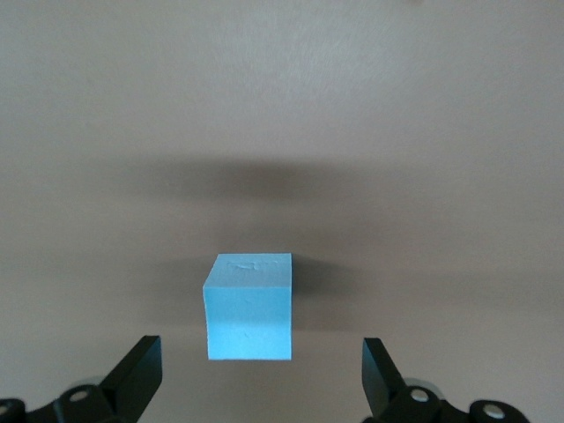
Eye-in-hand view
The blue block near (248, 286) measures 5 centimeters across.
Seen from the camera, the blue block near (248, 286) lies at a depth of 21 centimeters.
